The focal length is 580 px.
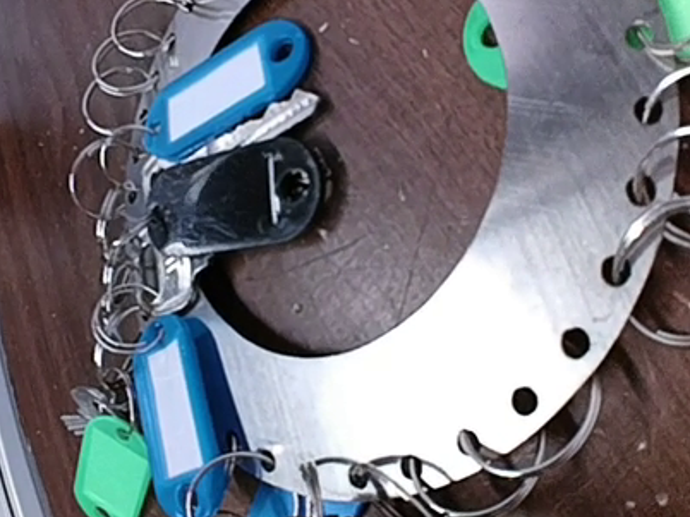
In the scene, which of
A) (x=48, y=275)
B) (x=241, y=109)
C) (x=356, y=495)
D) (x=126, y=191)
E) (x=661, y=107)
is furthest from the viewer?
(x=48, y=275)

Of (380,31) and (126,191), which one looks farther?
(126,191)

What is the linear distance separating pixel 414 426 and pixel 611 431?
0.103 ft

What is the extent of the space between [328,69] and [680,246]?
77mm

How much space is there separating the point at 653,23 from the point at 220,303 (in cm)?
10.3

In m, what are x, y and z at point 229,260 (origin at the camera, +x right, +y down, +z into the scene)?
(-0.026, 0.000, 0.131)

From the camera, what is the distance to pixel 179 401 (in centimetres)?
11.8

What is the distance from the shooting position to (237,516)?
12.2 centimetres

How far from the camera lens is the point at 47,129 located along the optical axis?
8.07 inches

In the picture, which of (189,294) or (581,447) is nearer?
(581,447)

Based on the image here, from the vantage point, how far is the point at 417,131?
0.340 ft

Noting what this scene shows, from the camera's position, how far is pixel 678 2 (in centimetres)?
7.0

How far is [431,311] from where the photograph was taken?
3.61 inches

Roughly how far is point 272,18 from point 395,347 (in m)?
0.08

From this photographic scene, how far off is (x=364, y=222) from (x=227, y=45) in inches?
2.47

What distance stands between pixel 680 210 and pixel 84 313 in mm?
167

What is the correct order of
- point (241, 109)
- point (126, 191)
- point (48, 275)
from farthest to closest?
1. point (48, 275)
2. point (126, 191)
3. point (241, 109)

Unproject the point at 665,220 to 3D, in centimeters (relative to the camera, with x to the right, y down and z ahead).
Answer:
(4.4, -0.5, 7.1)

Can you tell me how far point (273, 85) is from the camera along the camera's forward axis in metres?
0.12

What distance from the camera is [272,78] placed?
0.389 feet

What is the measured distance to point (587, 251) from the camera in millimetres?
77

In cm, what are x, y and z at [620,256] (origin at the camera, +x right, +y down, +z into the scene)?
(3.7, 0.0, 7.3)

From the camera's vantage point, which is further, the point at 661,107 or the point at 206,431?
the point at 206,431
